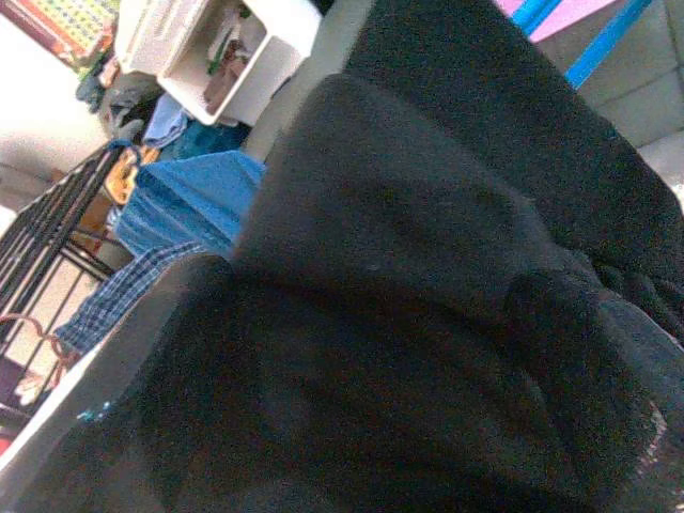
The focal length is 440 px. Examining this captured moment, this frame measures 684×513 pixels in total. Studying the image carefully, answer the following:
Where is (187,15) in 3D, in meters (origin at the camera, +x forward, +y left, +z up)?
(1.034, 0.377, 0.578)

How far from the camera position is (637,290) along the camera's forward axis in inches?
5.16

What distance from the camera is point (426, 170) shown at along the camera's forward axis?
0.092 meters

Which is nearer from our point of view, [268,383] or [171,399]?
[171,399]

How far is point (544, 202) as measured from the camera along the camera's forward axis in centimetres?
11.4

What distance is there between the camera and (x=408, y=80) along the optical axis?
0.308 feet

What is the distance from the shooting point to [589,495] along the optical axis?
0.220 ft

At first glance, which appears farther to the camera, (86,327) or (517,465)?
(86,327)

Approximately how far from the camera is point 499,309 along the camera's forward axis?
97 mm

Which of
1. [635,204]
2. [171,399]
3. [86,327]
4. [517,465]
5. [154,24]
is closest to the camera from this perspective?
[171,399]

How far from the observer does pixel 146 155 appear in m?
1.224

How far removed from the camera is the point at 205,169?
33.62 inches

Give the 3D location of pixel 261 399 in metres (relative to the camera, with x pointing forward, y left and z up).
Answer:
(0.088, 0.017, -0.029)

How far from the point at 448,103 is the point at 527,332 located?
0.054 m

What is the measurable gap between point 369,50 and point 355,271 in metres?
0.048

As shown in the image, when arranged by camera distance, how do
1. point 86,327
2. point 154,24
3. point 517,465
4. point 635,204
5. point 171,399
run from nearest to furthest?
point 171,399 → point 517,465 → point 635,204 → point 86,327 → point 154,24

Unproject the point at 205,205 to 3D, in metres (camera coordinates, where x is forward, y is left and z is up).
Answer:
(0.883, 0.283, 0.102)

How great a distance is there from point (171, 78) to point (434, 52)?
1213mm

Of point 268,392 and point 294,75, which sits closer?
point 268,392

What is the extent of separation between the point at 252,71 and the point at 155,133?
0.344 m

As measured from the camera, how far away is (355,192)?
3.49 inches

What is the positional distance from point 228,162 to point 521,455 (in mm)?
834

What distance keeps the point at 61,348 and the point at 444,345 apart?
0.747 m
